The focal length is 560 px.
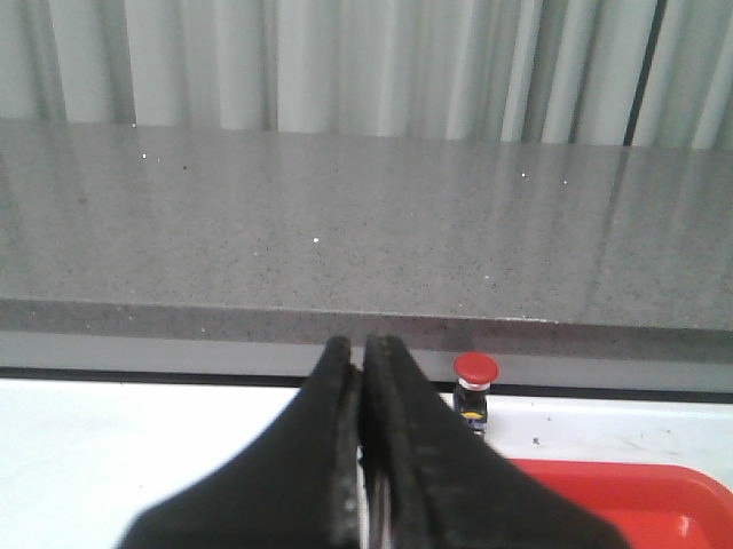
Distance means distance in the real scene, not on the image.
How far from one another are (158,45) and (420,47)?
482mm

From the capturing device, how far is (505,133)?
3.577 feet

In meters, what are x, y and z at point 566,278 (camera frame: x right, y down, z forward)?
(0.213, 0.032, 0.605)

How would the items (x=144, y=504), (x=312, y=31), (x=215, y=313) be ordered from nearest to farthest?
(x=144, y=504)
(x=215, y=313)
(x=312, y=31)

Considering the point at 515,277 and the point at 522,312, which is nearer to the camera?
the point at 522,312

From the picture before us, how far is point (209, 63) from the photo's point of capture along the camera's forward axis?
1.062 metres

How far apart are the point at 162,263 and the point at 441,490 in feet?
1.903

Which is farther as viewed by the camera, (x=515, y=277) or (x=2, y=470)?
(x=515, y=277)

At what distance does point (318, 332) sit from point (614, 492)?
0.282 metres

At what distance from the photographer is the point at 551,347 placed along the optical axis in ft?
1.779

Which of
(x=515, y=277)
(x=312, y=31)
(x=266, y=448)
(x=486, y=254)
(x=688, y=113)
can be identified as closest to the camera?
(x=266, y=448)

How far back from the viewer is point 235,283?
569 mm

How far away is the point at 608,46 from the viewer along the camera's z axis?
1.031 metres

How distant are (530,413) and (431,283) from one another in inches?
6.27

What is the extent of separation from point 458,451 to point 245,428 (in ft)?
1.582

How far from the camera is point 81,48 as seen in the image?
1.049m

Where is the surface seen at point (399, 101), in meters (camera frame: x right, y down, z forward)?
(0.060, -0.281, 1.067)

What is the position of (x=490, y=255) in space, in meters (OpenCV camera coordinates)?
(0.142, 0.008, 0.647)

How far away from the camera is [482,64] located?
104.7 cm

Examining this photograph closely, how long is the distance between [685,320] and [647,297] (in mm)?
44

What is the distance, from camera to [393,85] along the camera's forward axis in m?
1.046

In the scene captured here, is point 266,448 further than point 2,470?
No

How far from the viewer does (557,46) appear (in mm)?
1038
